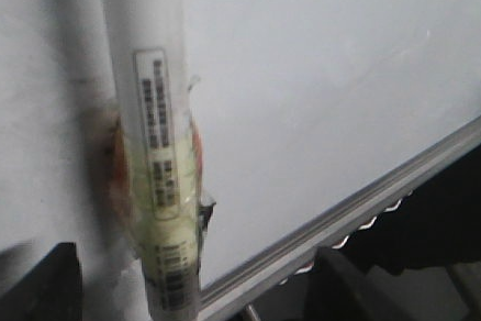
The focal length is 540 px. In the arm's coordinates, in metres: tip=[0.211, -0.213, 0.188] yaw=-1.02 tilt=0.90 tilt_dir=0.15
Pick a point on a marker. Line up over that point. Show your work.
Marker: pixel (154, 130)
Going straight down, the gripper lands at: (158, 295)
Gap right in the picture ≈ -0.018 m
Gap up in the picture ≈ 0.026 m
Picture right, in the arm's axes = (cos(yaw), sin(yaw)) = (cos(-1.02), sin(-1.02)) = (0.523, -0.852)
Picture up, in the arm's axes = (-sin(yaw), cos(yaw)) = (0.852, 0.523)
Move = gap right × picture right + gap up × picture up = -0.018 × (0.523, -0.852) + 0.026 × (0.852, 0.523) = (0.013, 0.029) m
New position = tip + move = (0.211, -0.213) + (0.013, 0.029) = (0.224, -0.184) m
Distance to move = √(0.013² + 0.029²) = 0.032 m
Lined up to begin with (within 0.02 m)? 0.032 ≥ 0.02, so no
